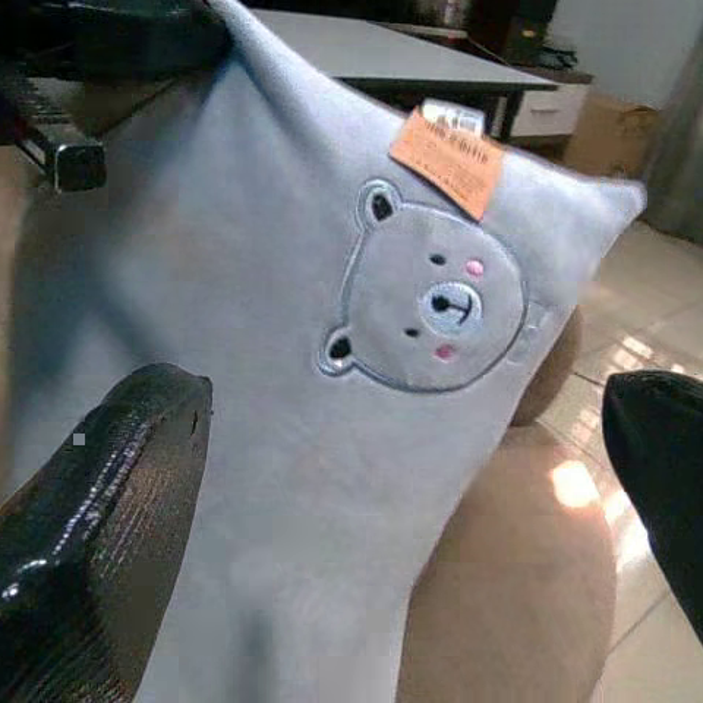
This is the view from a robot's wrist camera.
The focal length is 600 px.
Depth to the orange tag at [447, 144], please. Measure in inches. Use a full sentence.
The camera sees the orange tag at [447, 144] at a depth of 9.0 in.
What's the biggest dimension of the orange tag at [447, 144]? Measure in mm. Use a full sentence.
The longest measurement of the orange tag at [447, 144] is around 43 mm.
